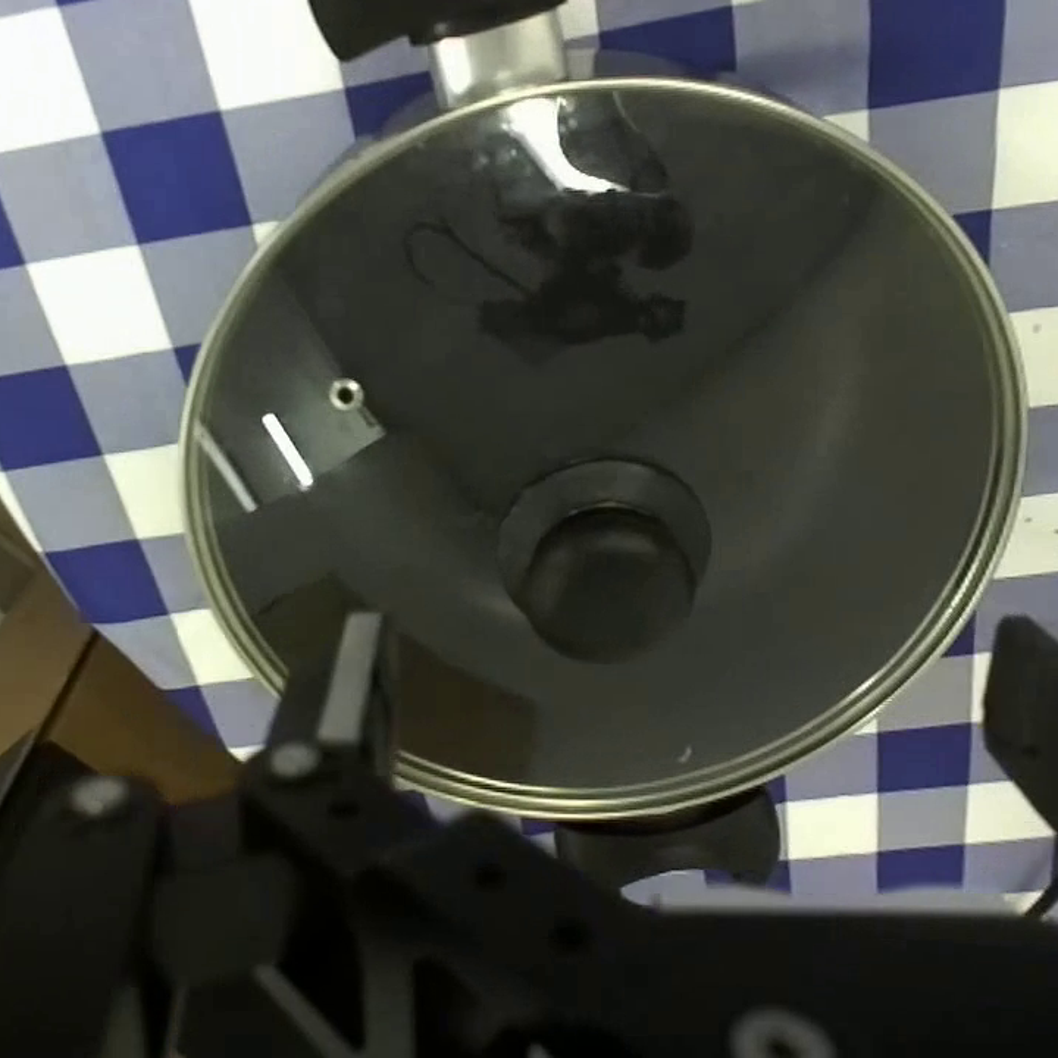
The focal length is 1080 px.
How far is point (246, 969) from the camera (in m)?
0.110
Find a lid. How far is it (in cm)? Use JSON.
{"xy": [650, 509], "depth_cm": 28.4}
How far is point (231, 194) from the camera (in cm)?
38.8
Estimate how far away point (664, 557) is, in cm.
27.8
